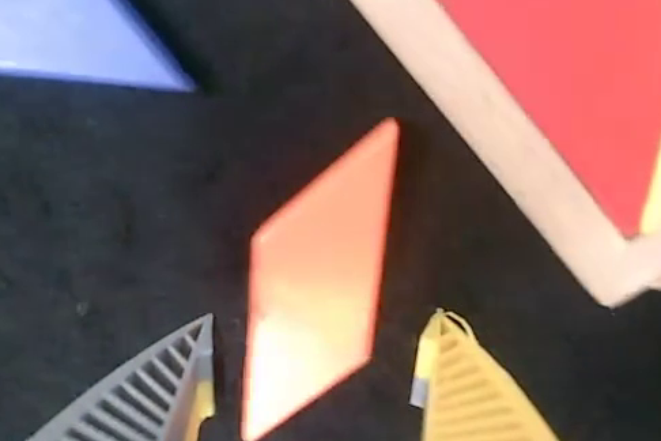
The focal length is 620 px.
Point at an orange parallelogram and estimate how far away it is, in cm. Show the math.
Pixel: (321, 278)
Endpoints: (249, 271), (380, 288)
Span in pixels = √((380 − 249)² + (288 − 271)²) = 132 px
Real span ≈ 2.7 cm
Distance = focal length × real span / span in pixels = 620 × 2.7 / 132 = 12.7 cm
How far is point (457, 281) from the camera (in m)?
0.126
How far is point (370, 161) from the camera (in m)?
0.116
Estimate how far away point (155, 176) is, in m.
0.130
